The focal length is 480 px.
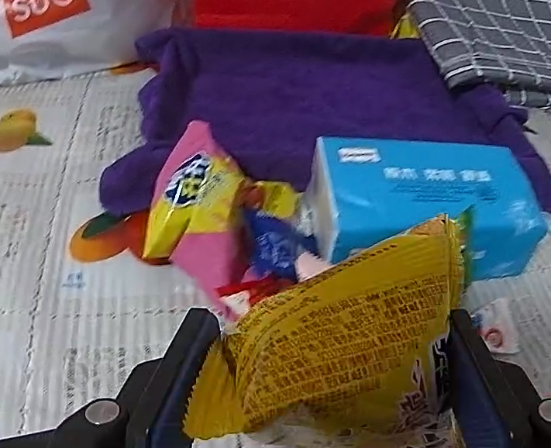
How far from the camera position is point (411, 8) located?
49.8cm

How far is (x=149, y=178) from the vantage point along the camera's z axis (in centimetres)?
33.4

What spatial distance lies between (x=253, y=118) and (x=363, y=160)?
0.481 ft

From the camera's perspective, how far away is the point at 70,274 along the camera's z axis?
0.297 m

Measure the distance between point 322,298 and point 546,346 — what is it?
25.9cm

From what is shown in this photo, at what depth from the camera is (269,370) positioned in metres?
0.093

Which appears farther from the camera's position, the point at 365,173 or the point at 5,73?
the point at 5,73

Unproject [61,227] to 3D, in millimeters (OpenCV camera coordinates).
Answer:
(-156, 4, 323)

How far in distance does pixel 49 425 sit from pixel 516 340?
0.956 feet

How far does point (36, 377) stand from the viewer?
0.805ft

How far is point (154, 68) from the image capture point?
0.471 m

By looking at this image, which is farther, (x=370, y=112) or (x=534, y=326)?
(x=370, y=112)

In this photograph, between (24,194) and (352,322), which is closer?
(352,322)

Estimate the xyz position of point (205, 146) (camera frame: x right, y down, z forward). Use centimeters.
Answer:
(-4.5, -4.9, 29.8)

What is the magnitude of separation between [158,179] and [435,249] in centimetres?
23.3

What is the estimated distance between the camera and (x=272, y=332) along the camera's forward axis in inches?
3.79

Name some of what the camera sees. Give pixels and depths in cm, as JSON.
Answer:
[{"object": "folded grey checked cloth", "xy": [522, 32], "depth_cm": 51.4}, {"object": "yellow snack bag", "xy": [352, 349], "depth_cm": 9.4}, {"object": "blue tissue pack", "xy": [421, 202], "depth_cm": 28.4}, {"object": "fruit-print tablecloth", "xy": [11, 264], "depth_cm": 29.6}, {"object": "purple towel", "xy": [305, 94], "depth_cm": 45.3}]

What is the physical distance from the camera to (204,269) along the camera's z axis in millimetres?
285
